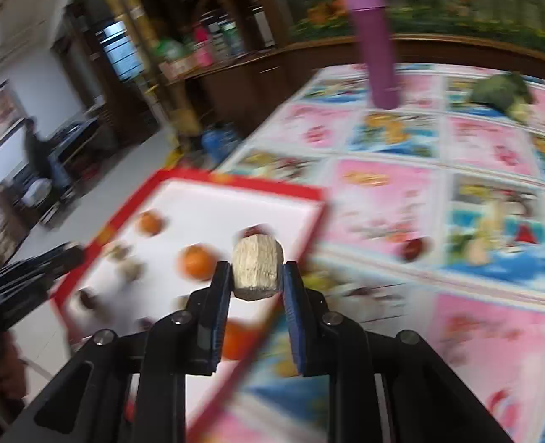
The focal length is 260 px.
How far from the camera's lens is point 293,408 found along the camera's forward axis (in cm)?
14.6

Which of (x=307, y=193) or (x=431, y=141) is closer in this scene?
(x=307, y=193)

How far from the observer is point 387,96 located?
364 millimetres

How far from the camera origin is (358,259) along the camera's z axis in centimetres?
21.8

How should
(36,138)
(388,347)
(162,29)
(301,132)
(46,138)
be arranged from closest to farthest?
(388,347) → (301,132) → (162,29) → (36,138) → (46,138)

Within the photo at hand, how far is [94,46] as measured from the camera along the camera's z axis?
2.280 m

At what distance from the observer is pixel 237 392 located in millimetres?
165

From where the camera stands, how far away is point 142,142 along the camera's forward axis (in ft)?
11.120

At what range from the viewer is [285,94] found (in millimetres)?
1440

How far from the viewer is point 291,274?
0.106 metres

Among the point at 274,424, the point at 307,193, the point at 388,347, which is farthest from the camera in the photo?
the point at 307,193

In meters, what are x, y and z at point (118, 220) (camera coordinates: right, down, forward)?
(-0.218, 0.002, 0.322)

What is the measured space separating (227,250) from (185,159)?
6.687 feet

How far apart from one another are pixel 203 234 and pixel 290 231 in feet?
0.324

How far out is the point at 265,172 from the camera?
350 millimetres

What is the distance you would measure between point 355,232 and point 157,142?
3439mm

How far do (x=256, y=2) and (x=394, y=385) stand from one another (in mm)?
1801

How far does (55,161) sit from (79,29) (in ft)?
6.137

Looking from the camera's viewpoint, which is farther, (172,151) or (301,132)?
(172,151)

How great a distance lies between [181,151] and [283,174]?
2246 mm

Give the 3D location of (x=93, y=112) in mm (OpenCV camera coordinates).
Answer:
(-3012, -1810, 3326)

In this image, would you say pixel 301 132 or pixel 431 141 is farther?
pixel 301 132

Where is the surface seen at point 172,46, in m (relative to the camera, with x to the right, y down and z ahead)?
(-0.724, -1.296, 1.490)
